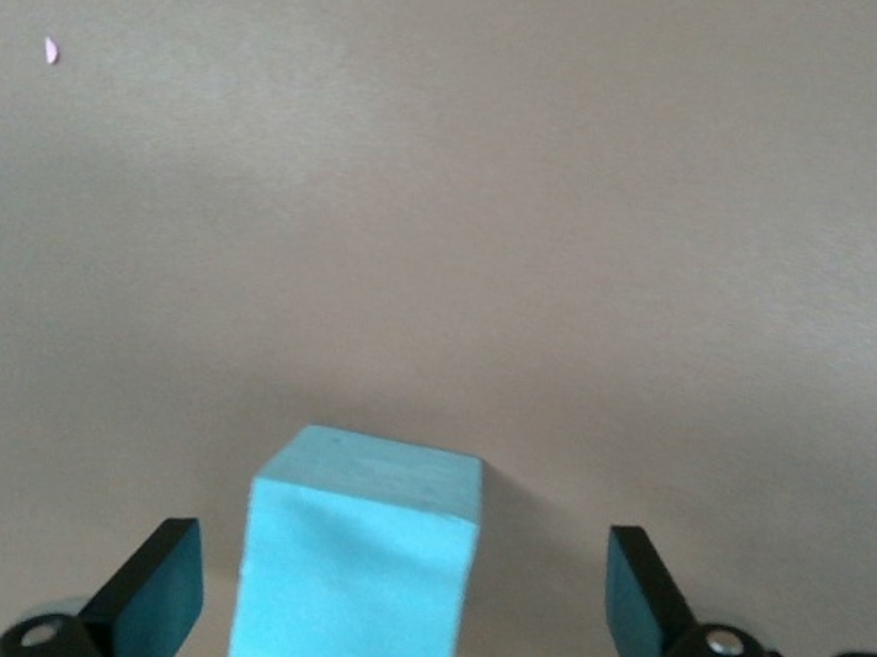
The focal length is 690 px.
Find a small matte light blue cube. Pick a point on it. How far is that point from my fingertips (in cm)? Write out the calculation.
Where the fingertips would meet: pixel (405, 558), depth: about 16.4 cm
Small matte light blue cube: pixel (362, 531), depth: about 18.1 cm
Forward = object depth - fingertip depth = 18.1 - 16.4 = 1.7 cm
Right of the fingertips: about -1.2 cm
Down from the fingertips: about -0.1 cm
Distance = sqrt(forward^2 + right^2 + down^2) = sqrt(1.7^2 + (-1.2)^2 + (-0.1)^2) = 2.1 cm
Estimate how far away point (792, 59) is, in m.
0.224
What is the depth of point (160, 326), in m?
0.244
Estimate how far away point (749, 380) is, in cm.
23.1
